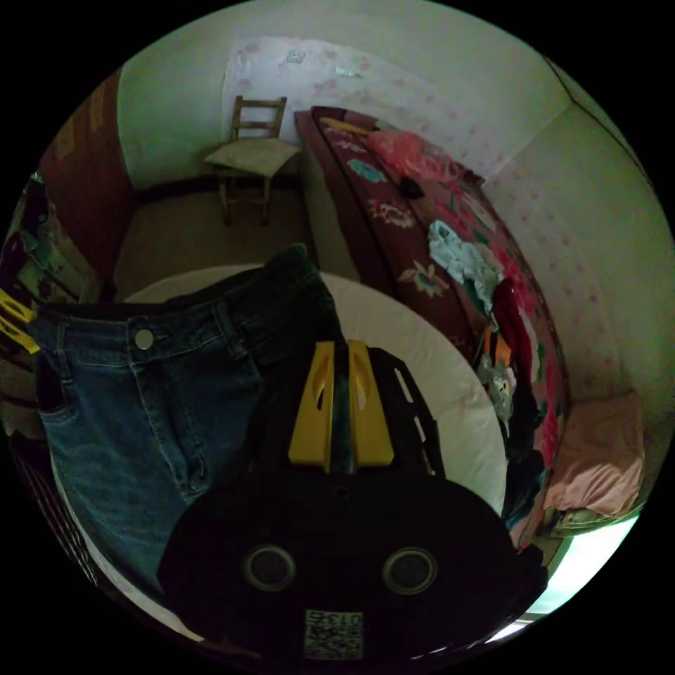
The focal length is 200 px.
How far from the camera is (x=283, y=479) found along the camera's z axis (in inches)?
1.93

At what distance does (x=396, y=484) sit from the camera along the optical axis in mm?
47

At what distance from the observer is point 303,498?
4.4 cm
